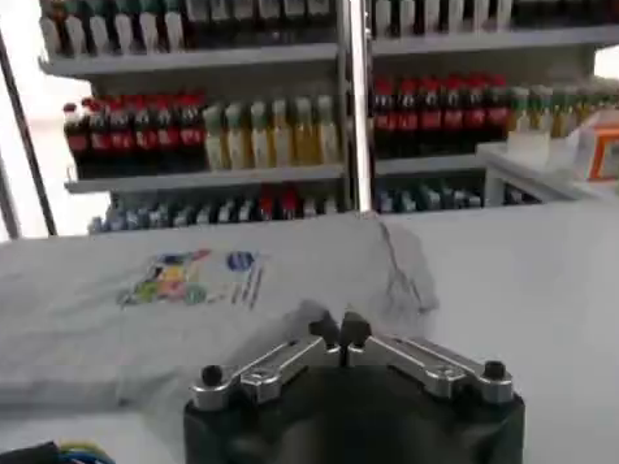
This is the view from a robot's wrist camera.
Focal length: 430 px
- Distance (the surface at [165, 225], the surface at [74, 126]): 406 millimeters.
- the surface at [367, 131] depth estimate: 1241 millimeters.
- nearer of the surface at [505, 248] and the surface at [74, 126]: The surface at [505, 248].
